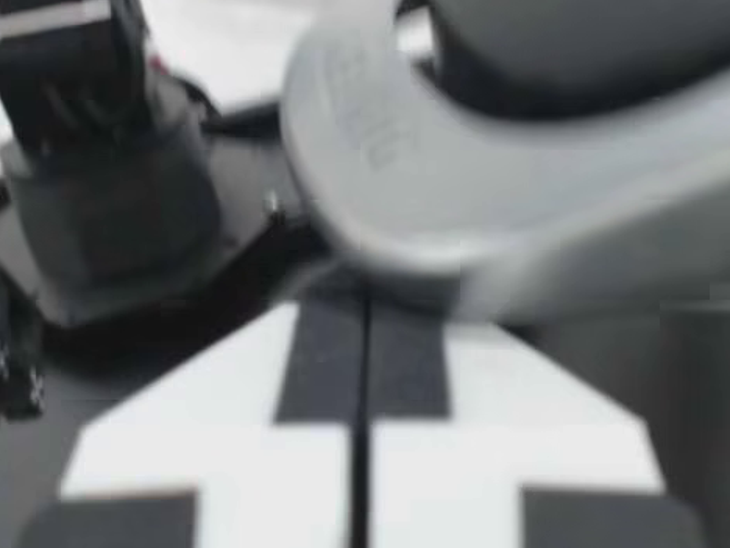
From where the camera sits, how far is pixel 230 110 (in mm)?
767

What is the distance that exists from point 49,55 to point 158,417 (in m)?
0.48

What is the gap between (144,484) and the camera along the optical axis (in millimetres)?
67

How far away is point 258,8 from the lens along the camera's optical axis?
941mm

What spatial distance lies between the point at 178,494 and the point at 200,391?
1.4cm

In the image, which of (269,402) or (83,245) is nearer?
(269,402)

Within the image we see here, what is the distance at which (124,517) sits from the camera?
0.210 feet

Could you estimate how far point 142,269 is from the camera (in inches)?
23.72

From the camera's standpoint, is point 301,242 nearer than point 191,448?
No

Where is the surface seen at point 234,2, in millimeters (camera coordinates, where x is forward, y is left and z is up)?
(942, 123, 257)

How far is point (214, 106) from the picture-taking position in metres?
0.75

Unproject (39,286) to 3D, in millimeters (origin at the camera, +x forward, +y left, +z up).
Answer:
(612, 201, -8)

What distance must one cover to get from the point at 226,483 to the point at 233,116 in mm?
710

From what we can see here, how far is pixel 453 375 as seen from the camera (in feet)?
0.27

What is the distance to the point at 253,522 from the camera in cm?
6.4

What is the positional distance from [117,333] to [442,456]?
554 mm

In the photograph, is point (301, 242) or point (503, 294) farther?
point (301, 242)

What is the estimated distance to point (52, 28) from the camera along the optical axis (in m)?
0.52

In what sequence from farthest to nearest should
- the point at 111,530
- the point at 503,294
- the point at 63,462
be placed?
the point at 63,462
the point at 503,294
the point at 111,530

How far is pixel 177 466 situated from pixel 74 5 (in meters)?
0.50

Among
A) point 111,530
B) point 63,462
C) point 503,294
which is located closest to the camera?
point 111,530

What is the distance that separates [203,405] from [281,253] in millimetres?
565

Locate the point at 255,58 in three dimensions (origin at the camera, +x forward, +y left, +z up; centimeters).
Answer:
(86.8, 9.6, 18.8)
